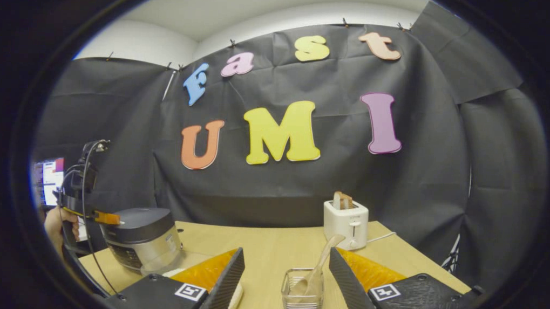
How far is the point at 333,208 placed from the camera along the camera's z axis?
555 millimetres

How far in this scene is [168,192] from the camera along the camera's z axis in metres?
1.023

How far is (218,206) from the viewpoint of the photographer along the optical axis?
88.5 cm

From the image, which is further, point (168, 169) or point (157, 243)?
point (168, 169)

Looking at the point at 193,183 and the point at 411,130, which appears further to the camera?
the point at 193,183

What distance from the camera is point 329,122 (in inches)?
28.97

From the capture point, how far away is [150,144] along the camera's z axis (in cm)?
108.2

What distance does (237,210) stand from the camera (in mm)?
848

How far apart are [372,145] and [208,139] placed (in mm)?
845

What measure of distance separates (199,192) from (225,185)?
18.5 cm

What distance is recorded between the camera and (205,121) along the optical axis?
40.24 inches

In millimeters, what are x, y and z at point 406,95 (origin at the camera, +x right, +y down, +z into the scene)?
(570, -341, 603)

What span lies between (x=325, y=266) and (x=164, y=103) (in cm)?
155.5

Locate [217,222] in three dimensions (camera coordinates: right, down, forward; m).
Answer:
(-0.333, 0.422, 0.895)

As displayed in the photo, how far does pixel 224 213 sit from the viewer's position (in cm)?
87.5

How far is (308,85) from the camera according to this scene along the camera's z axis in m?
0.806

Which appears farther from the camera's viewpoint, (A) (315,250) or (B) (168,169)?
(B) (168,169)

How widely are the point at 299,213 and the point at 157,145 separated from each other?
1.101m

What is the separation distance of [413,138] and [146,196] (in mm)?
1584

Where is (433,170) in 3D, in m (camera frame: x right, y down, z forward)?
(0.680, 0.035, 0.539)

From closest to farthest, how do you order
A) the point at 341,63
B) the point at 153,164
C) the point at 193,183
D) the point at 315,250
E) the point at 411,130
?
1. the point at 315,250
2. the point at 411,130
3. the point at 341,63
4. the point at 193,183
5. the point at 153,164

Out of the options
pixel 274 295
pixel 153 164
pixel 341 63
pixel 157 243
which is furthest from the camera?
pixel 153 164

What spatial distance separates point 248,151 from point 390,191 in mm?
695
